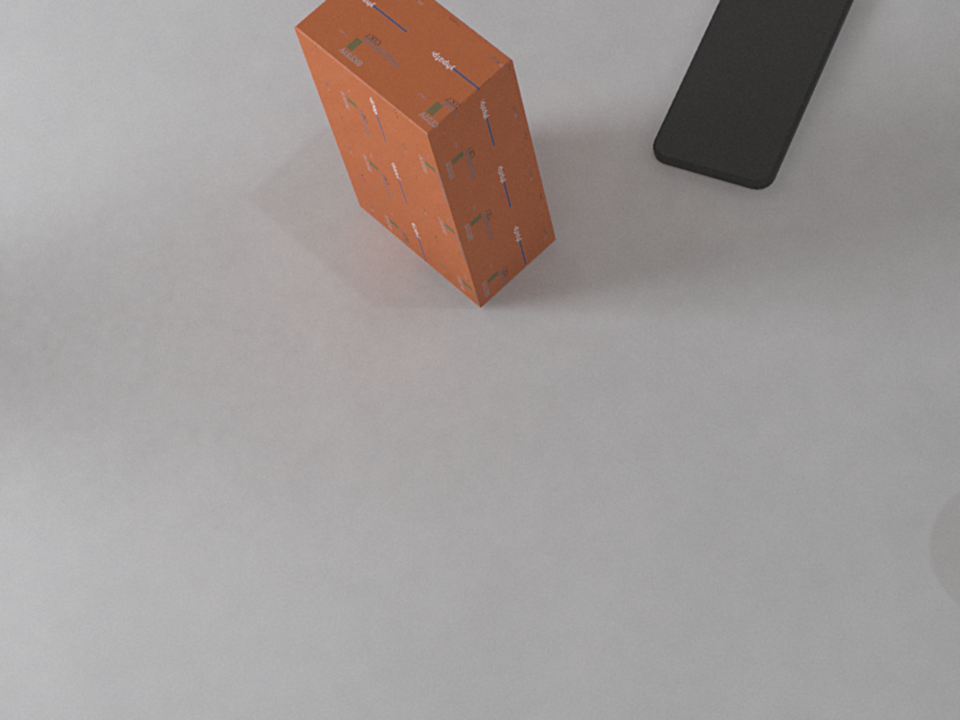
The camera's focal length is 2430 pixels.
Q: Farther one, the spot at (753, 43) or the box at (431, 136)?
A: The farther one is the spot at (753, 43).
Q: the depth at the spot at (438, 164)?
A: Estimated at 4.2 ft.
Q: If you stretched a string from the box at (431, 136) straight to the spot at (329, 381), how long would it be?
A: Approximately 0.7 ft.
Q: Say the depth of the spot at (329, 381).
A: About 4.6 ft from the camera.
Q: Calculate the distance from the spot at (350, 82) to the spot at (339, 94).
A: They're about 0.1 ft apart.
